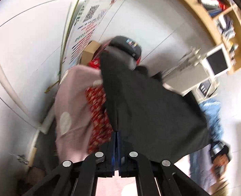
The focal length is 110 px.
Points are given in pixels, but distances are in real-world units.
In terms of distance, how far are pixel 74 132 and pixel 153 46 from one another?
1197 mm

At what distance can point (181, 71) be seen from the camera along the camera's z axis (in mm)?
860

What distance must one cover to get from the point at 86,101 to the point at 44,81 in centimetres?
49.7

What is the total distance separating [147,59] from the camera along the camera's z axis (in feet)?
4.15

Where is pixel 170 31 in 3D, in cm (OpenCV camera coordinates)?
(54.7, -73.8, 87.0)

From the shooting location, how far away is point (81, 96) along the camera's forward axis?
1.095ft

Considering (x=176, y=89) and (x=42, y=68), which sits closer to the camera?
(x=42, y=68)

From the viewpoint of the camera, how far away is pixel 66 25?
1.307 feet

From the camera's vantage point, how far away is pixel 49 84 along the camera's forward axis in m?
0.67

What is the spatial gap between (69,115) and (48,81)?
523mm

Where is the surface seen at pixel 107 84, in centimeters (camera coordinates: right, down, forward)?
(-3.3, -3.4, 25.4)

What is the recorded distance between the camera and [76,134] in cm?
28.6

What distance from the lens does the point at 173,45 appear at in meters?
1.00

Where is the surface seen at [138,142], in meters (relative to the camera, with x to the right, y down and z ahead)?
(0.043, 0.107, 0.231)

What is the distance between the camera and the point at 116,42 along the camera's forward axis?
936 millimetres

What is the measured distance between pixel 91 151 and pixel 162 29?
48.17 inches

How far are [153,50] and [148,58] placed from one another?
0.13 m

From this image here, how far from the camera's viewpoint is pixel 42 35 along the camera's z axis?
0.29 meters

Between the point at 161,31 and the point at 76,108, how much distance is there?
3.728 ft

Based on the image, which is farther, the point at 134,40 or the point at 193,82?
the point at 134,40

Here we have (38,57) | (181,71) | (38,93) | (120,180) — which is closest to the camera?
(120,180)

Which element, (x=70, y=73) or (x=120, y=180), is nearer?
(x=120, y=180)

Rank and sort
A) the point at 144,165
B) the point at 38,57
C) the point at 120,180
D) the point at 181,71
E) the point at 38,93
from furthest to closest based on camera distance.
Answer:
the point at 181,71 > the point at 38,93 > the point at 38,57 > the point at 120,180 > the point at 144,165
